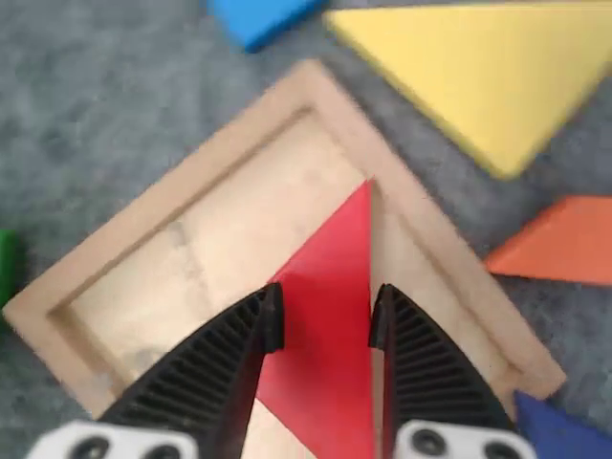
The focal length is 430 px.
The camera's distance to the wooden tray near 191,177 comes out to 0.136 m.
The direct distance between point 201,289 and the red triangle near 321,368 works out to 0.046 m.
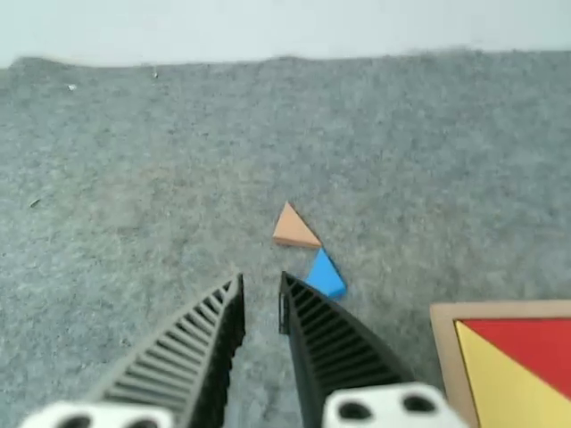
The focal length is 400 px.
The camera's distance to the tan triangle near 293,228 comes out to 0.261 m.
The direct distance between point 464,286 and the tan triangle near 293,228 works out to 0.105 m.
